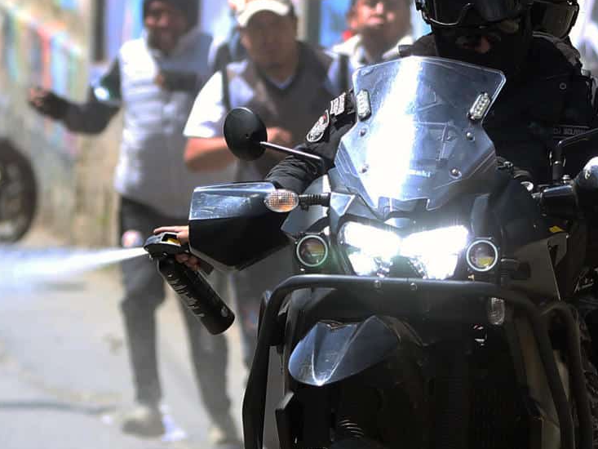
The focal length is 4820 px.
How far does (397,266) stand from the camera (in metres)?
9.82

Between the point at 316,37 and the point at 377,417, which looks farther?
the point at 316,37

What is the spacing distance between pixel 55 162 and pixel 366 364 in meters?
25.2

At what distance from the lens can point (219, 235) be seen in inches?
417

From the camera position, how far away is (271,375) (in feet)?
34.2

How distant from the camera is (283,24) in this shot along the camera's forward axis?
60.0ft

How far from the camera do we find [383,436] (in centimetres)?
1008

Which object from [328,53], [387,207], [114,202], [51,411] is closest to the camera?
[387,207]

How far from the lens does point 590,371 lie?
34.9 feet

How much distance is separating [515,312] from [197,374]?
11054 mm

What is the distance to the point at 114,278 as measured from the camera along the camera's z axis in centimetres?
3134

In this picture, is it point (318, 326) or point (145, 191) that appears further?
point (145, 191)

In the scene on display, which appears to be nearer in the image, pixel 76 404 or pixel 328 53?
pixel 328 53

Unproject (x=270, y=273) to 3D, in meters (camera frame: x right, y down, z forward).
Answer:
(-0.11, 0.19, 19.37)

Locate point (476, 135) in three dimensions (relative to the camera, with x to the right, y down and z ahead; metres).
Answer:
(0.37, -0.19, 10.09)

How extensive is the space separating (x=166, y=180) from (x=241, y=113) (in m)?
10.0

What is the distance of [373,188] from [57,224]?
24.5 meters

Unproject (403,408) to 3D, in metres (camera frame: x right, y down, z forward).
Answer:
(0.22, 0.38, 10.05)

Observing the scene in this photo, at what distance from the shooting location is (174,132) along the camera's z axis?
68.6ft

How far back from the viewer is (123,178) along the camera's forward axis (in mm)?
21087

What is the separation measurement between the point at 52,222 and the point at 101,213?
2558 mm

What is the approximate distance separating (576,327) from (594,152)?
0.50 m

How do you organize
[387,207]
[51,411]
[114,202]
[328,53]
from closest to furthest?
1. [387,207]
2. [328,53]
3. [51,411]
4. [114,202]
